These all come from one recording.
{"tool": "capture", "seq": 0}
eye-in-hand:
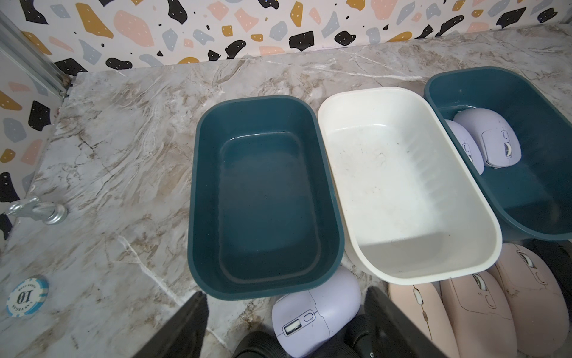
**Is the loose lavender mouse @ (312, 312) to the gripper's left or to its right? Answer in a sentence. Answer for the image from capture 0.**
The loose lavender mouse @ (312, 312) is positioned to the gripper's right.

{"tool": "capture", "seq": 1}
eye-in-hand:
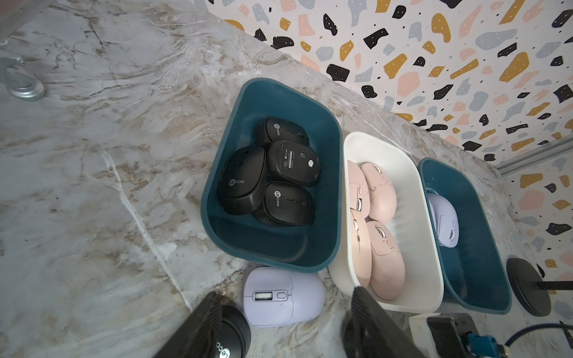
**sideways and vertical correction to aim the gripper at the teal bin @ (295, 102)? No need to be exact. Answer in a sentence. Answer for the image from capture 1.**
Lining up the fingers on the teal bin @ (295, 102) means moving them 2 cm to the right and 6 cm up.

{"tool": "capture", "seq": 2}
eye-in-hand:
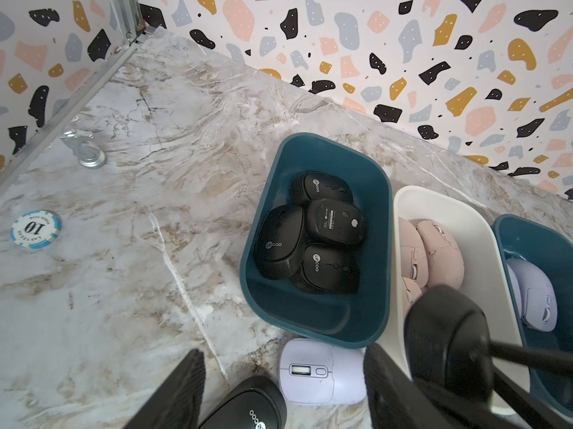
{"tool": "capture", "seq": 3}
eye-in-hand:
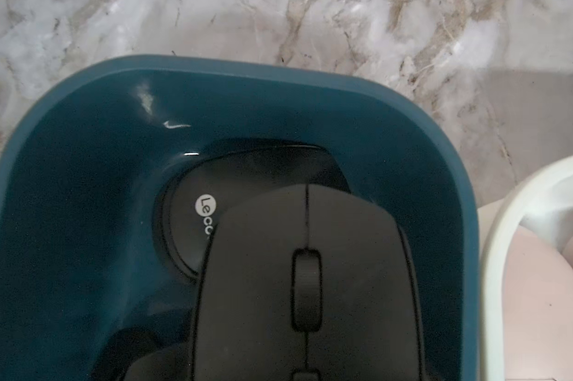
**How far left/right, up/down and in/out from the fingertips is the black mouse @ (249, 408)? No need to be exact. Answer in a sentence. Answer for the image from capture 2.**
In gripper coordinates, the offset from the fingertips to the black mouse @ (249, 408) is 3 cm to the left, 15 cm down and 6 cm forward.

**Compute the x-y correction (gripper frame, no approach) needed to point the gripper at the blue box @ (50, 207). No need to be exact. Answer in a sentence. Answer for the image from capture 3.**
Lining up the fingers on the blue box @ (50, 207) means moving them 10 cm to the left and 3 cm up.

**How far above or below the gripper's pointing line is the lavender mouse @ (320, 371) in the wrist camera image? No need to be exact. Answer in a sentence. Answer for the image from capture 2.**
In tool coordinates, the vertical delta from the gripper's pointing axis to the lavender mouse @ (320, 371) is 15 cm down.

